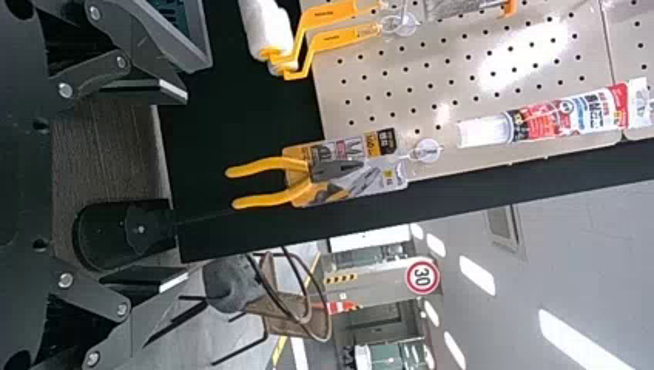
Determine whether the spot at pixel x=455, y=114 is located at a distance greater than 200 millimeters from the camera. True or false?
true
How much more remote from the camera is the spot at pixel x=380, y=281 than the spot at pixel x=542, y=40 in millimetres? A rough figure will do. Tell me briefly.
3906 millimeters, approximately.
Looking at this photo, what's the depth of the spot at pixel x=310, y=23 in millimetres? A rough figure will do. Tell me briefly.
Looks like 383 millimeters.
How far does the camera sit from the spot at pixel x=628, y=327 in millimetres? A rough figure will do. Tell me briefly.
Roughly 1844 millimeters from the viewpoint.
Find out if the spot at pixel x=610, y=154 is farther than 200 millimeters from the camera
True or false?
true
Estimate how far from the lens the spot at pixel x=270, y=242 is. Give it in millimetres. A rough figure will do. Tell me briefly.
I'd say 535 millimeters.
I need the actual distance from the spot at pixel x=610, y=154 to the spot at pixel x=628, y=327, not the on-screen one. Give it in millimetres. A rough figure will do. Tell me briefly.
The distance is about 2024 millimeters.
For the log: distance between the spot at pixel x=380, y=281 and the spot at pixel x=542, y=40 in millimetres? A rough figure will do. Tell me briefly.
Looks like 4187 millimeters.
